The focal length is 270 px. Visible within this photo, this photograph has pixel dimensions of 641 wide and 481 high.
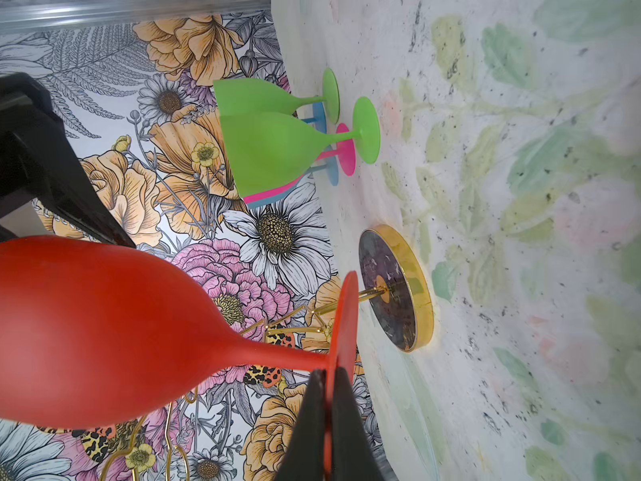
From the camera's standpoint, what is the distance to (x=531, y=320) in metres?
0.174

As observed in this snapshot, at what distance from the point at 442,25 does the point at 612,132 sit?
0.125 meters

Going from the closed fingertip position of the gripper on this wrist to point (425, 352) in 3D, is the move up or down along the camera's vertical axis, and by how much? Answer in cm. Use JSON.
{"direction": "down", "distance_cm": 7.9}

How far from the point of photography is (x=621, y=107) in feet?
0.347

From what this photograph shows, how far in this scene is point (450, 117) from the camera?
0.194 m

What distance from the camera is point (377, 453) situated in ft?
2.449

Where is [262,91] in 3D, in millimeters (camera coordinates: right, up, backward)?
(-79, 191, -369)

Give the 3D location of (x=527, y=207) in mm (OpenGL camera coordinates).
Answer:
(123, 19, -156)

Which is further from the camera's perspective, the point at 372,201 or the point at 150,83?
the point at 150,83

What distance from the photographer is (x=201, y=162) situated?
2.236 ft

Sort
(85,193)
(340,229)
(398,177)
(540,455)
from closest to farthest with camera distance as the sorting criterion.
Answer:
(85,193) < (540,455) < (398,177) < (340,229)

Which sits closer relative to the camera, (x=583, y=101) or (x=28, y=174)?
(x=583, y=101)

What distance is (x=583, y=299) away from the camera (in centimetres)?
14.0

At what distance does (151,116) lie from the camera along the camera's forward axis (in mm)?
664

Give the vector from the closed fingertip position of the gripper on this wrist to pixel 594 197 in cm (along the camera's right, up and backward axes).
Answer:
(12.7, 6.7, -2.7)

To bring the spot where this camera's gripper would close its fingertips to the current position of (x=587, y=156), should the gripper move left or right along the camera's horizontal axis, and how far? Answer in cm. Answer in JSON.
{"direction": "right", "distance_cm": 12.3}

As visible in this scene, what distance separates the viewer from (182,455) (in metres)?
0.664

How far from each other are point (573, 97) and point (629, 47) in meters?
0.023

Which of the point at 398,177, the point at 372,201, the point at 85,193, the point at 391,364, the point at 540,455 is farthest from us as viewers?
the point at 391,364

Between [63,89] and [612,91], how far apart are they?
927mm

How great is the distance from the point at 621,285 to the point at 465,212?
9.7 centimetres

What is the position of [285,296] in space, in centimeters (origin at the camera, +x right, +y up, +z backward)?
(-9.0, -13.4, -71.1)

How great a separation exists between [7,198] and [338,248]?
0.515m

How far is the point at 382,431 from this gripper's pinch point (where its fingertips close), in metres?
0.706

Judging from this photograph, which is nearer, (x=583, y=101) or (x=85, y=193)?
(x=583, y=101)

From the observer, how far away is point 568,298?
0.484ft

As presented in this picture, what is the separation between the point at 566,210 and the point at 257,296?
0.649 metres
